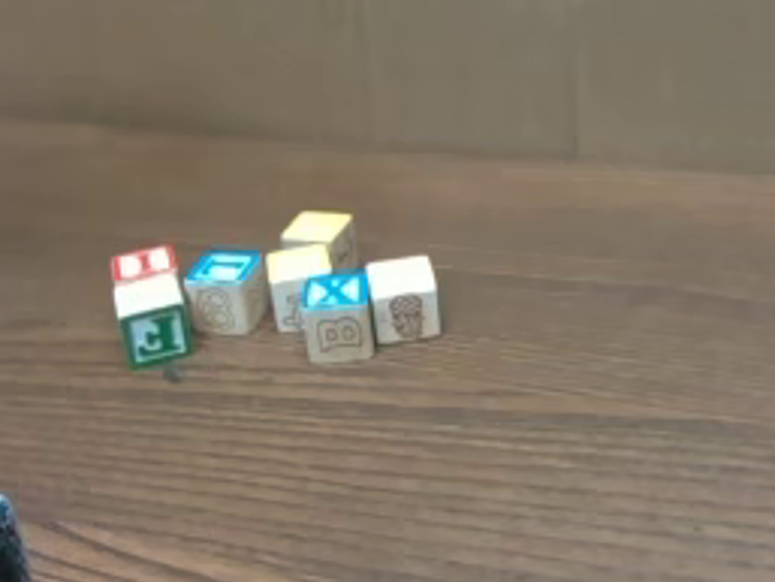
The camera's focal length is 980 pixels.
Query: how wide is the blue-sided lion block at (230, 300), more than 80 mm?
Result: no
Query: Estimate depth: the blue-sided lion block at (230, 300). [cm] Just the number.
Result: 47.3
